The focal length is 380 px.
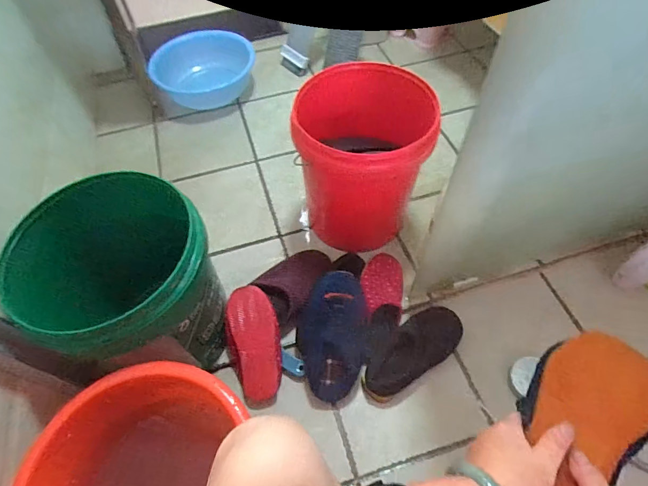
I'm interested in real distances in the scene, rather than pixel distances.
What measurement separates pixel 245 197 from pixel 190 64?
0.635m

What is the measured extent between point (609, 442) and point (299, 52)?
55.39 inches

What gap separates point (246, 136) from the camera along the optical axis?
1.257m

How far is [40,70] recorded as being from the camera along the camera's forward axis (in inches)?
38.64

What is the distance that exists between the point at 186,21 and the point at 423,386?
68.15 inches

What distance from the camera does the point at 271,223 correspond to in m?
1.056

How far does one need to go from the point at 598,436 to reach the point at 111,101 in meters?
1.815

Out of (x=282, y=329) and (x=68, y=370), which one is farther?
(x=282, y=329)

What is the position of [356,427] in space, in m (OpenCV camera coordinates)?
(0.064, 0.378, 0.787)

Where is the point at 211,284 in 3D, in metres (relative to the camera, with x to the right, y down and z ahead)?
(-0.213, 0.078, 0.713)

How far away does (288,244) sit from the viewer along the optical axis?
1.023m

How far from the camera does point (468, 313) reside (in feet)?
2.858

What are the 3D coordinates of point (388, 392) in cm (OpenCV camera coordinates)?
(13.5, 31.9, 82.1)

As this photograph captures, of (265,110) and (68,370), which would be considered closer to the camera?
(68,370)

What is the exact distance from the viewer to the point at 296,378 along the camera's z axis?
826 millimetres

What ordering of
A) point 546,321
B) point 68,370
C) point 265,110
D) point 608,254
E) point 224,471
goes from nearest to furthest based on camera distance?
point 224,471 → point 68,370 → point 546,321 → point 608,254 → point 265,110

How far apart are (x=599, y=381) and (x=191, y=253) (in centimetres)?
54.5

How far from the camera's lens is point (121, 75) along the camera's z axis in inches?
61.40

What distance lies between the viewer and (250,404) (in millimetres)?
817

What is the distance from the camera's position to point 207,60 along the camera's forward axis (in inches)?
54.34

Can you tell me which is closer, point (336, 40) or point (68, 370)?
point (68, 370)

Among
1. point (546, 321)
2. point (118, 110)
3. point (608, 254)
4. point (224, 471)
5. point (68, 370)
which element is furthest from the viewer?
point (118, 110)

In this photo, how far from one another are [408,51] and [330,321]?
1184 mm
